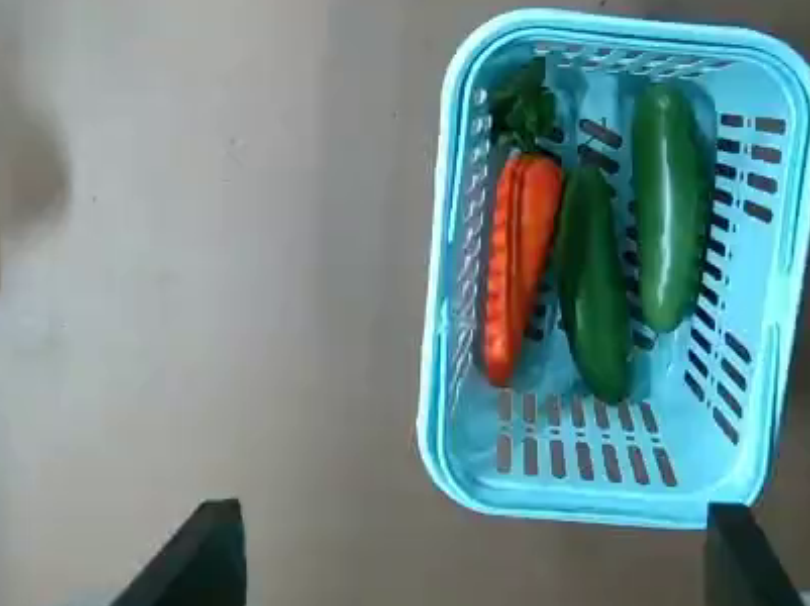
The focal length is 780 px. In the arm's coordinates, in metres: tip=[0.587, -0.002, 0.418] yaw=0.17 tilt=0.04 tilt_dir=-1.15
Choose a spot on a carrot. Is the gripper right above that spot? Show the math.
Carrot: at (528, 196)
Spot straight below the gripper: (506, 229)
Gap right in the image ≈ 0.015 m
Gap up in the image ≈ 0.022 m
Image right, in the arm's axes = (cos(yaw), sin(yaw)) = (cos(0.17), sin(0.17)) = (0.986, 0.169)
Image up, in the arm's axes = (-sin(yaw), cos(yaw)) = (-0.169, 0.986)
Move = gap right × image right + gap up × image up = 0.015 × (0.986, 0.169) + 0.022 × (-0.169, 0.986) = (0.011, 0.024) m
Goal = tip + move = (0.587, -0.002) + (0.011, 0.024) = (0.598, 0.022) m
Length of the move = √(0.011² + 0.024²) = 0.026 m
Lined up (within 0.02 m)? 0.026 ≥ 0.02, so no
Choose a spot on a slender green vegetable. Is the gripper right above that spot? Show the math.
Slender green vegetable: at (671, 162)
Spot straight below the gripper: (506, 229)
Gap right in the image ≈ 0.110 m
Gap up in the image ≈ 0.044 m
Image right, in the arm's axes = (cos(yaw), sin(yaw)) = (cos(0.17), sin(0.17)) = (0.986, 0.169)
Image up, in the arm's axes = (-sin(yaw), cos(yaw)) = (-0.169, 0.986)
Move = gap right × image right + gap up × image up = 0.110 × (0.986, 0.169) + 0.044 × (-0.169, 0.986) = (0.101, 0.062) m
Goal = tip + move = (0.587, -0.002) + (0.101, 0.062) = (0.688, 0.060) m
Length of the move = √(0.101² + 0.062²) = 0.119 m
Lined up (within 0.02 m)? 0.119 ≥ 0.02, so no
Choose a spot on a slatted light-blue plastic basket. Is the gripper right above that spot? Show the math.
Slatted light-blue plastic basket: at (536, 449)
Spot straight below the gripper: (506, 229)
Gap right in the image ≈ 0.018 m
Gap up in the image ≈ -0.130 m
Image right, in the arm's axes = (cos(yaw), sin(yaw)) = (cos(0.17), sin(0.17)) = (0.986, 0.169)
Image up, in the arm's axes = (-sin(yaw), cos(yaw)) = (-0.169, 0.986)
Move = gap right × image right + gap up × image up = 0.018 × (0.986, 0.169) + (-0.130) × (-0.169, 0.986) = (0.040, -0.125) m
Goal = tip + move = (0.587, -0.002) + (0.040, -0.125) = (0.627, -0.127) m
Length of the move = √(0.040² + (-0.125)²) = 0.131 m
Lined up (within 0.02 m)? 0.131 ≥ 0.02, so no
